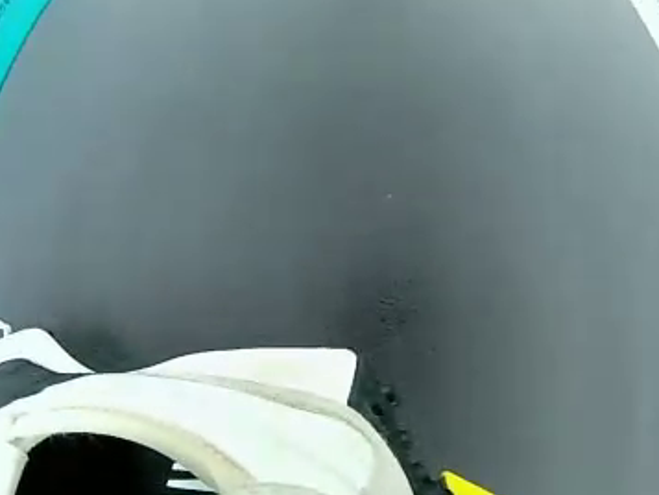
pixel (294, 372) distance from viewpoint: 11.4 centimeters
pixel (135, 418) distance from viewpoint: 6.9 centimeters
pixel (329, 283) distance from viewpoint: 21.2 centimeters
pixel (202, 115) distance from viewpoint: 24.3 centimeters
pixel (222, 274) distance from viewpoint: 21.5 centimeters
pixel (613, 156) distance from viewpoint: 23.3 centimeters
